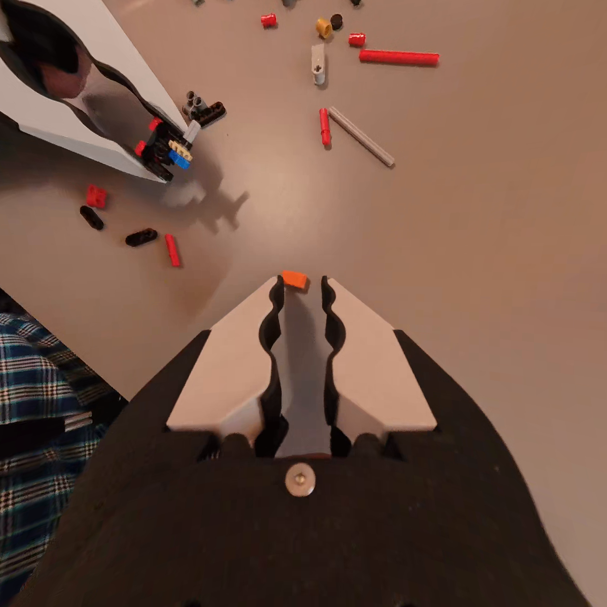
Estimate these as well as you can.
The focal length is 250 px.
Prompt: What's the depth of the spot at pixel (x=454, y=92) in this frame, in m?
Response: ~0.151 m

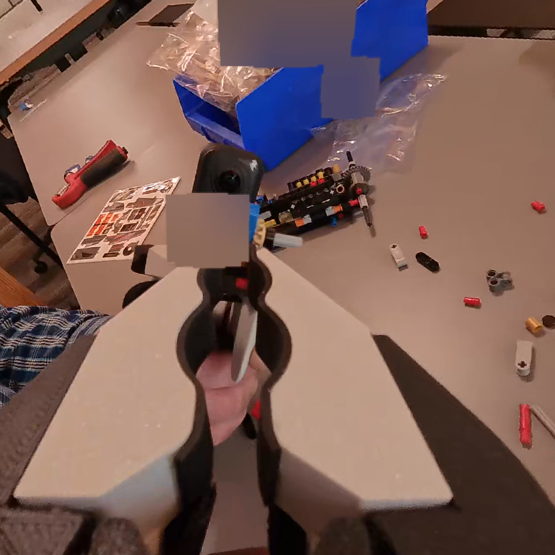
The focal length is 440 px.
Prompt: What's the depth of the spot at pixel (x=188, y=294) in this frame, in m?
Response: ~0.105 m

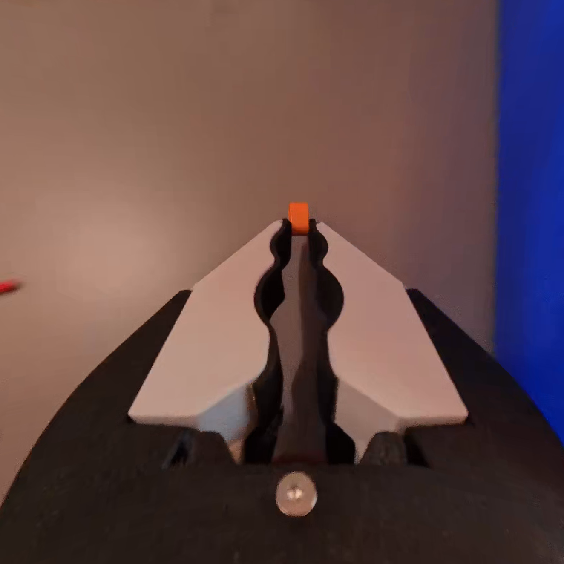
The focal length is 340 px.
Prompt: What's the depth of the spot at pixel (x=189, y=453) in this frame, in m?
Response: ~0.064 m

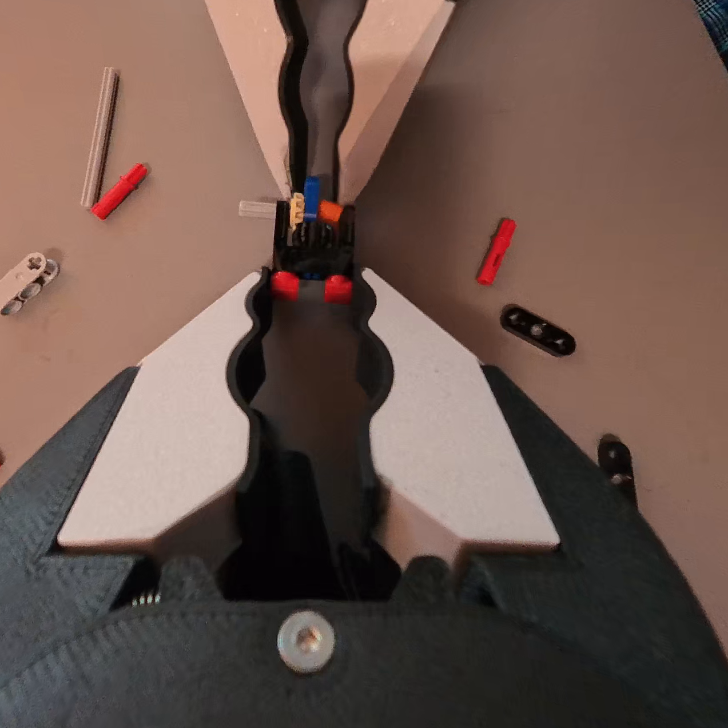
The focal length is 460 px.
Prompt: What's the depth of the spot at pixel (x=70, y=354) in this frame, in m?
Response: ~0.139 m

